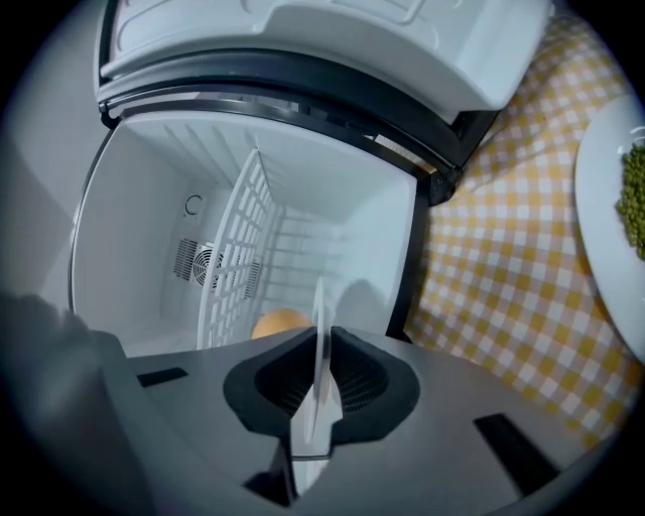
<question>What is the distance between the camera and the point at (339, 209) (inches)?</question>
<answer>10.2 inches</answer>
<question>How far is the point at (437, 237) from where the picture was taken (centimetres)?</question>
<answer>15.2 centimetres</answer>
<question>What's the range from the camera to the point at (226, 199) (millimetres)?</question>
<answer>290 millimetres</answer>
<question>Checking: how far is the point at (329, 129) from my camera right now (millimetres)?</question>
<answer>120 millimetres</answer>
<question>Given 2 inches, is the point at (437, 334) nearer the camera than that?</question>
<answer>No</answer>
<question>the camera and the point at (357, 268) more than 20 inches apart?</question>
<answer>No</answer>
